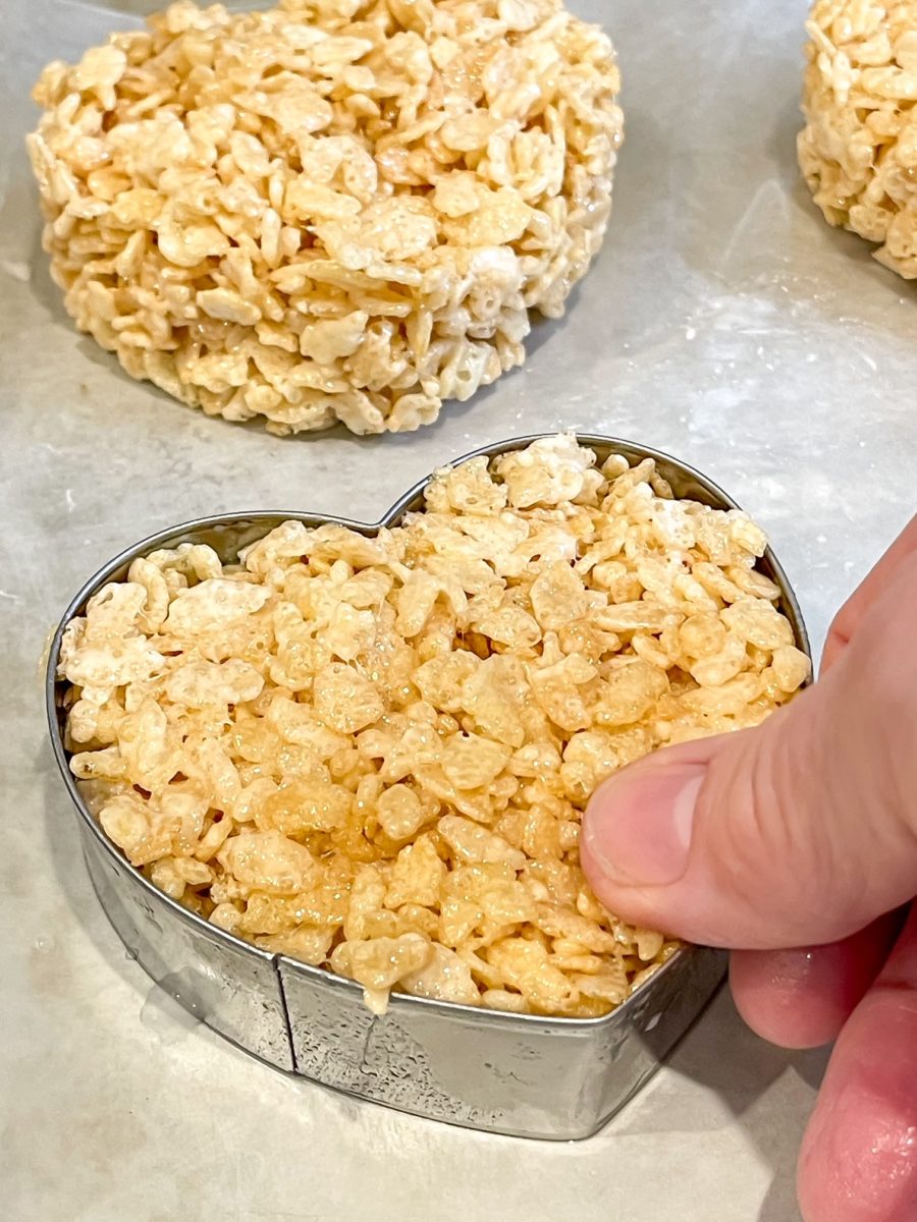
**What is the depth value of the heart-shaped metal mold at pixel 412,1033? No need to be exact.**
8 inches

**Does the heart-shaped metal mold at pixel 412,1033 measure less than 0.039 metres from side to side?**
no

